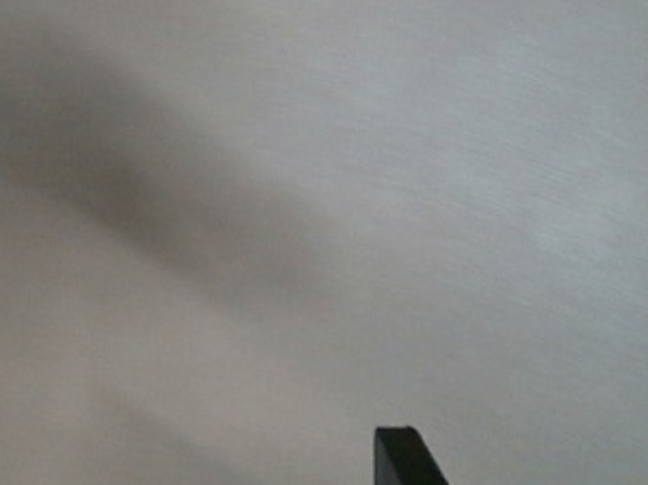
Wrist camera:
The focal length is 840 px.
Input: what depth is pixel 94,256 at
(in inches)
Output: I'd estimate 8.9 in.
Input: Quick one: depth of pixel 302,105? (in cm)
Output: I'd say 22.2 cm.
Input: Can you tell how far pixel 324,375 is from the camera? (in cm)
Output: Close to 24.5 cm.
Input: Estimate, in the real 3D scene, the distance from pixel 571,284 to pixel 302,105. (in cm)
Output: Close to 9.1 cm.
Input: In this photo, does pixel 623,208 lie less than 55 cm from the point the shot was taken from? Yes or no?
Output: yes
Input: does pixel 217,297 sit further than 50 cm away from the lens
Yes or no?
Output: no
